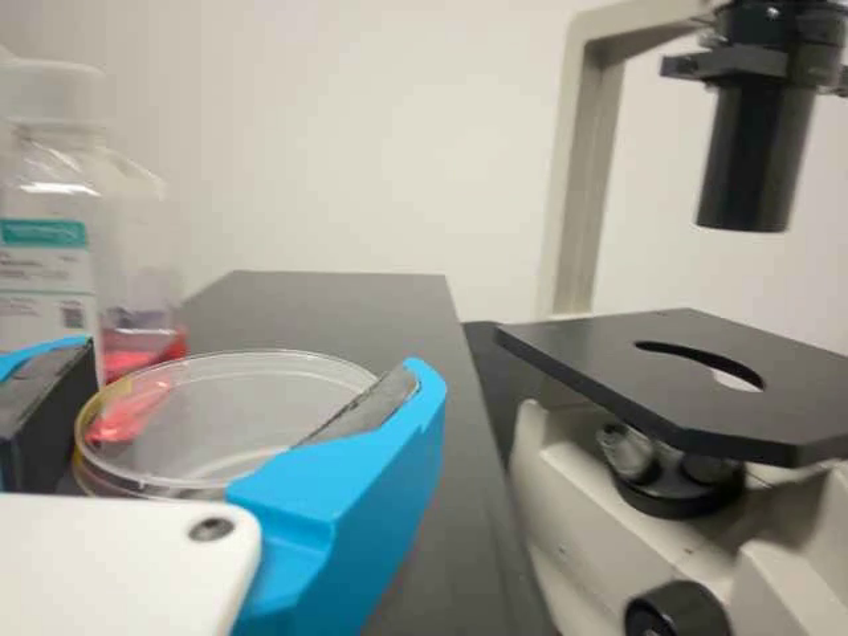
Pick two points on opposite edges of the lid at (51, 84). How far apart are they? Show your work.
Physical span ~ 2.6 cm
Endpoints: (50, 123), (53, 61)
Apparent span = sqrt((53 - 50)**2 + (123 - 61)**2) = 62 px
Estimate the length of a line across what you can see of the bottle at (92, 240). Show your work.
Physical span ~ 11.9 cm
Endpoints: (92, 68), (92, 337)
Apparent span = 337 - 68 = 269 px
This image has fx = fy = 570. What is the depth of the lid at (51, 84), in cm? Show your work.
Depth = focal length * physical span / apparent span = 570 * 2.6 / 62 = 23.9 cm
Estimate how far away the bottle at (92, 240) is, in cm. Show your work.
Depth = focal length * physical span / apparent span = 570 * 11.9 / 269 = 25.2 cm
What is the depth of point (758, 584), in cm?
25.8
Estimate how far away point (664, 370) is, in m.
0.321
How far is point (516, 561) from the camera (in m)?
0.200
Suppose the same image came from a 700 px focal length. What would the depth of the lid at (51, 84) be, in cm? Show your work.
Depth = focal length * physical span / apparent span = 700 * 2.6 / 62 = 29.4 cm
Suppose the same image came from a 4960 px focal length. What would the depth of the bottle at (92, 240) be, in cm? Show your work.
Depth = focal length * physical span / apparent span = 4960 * 11.9 / 269 = 219.4 cm
